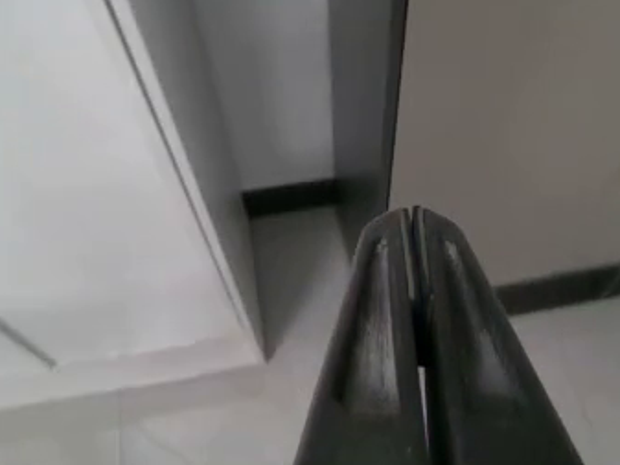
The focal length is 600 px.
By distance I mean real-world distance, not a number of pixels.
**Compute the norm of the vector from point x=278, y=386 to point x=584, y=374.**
approximately 52.5 cm

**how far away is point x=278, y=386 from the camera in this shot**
approximately 97.6 cm

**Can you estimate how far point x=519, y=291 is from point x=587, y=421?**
approximately 25.6 cm

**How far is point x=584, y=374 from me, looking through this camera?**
approximately 99.0 cm

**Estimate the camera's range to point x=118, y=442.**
approximately 94.7 cm

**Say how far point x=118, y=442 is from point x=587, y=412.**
approximately 76.6 cm

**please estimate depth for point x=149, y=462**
approximately 93.0 cm

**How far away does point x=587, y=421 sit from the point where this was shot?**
approximately 95.5 cm

